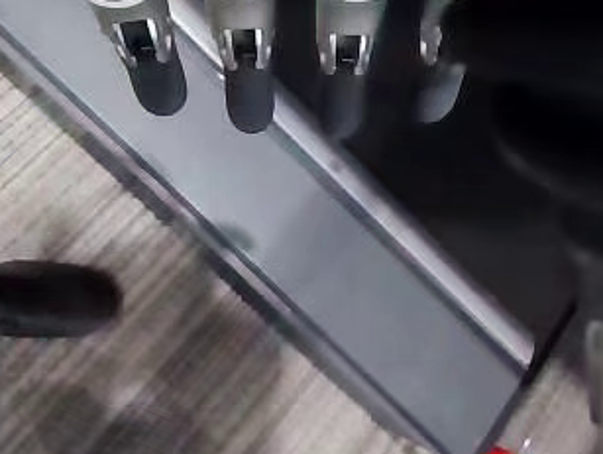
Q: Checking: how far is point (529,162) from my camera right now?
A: 7.1 cm
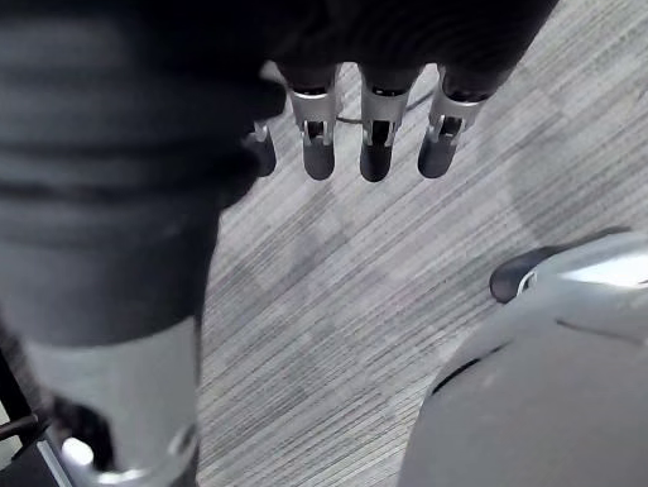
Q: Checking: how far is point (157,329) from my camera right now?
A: 6.6 cm
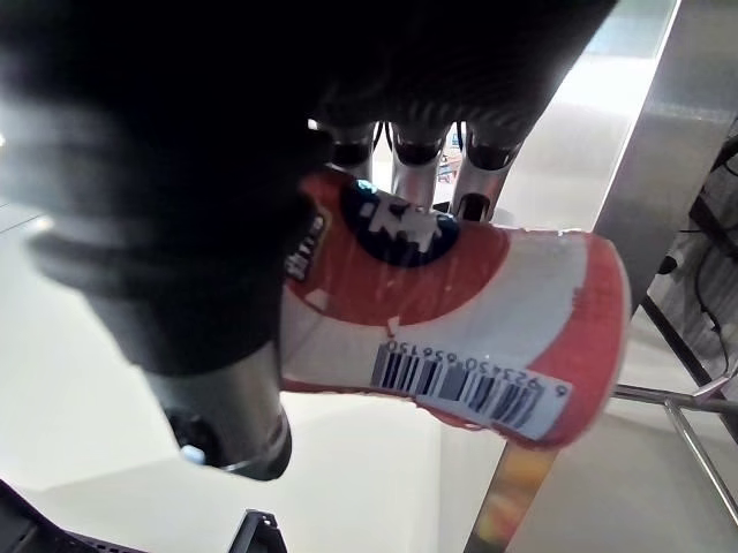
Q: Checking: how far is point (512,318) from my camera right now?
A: 8.3 cm
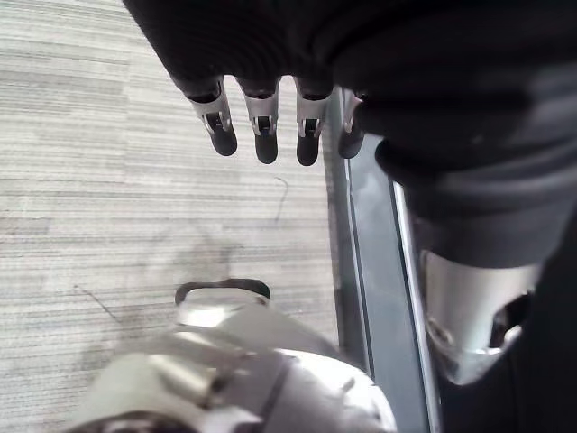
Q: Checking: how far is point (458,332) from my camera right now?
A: 8.3 cm
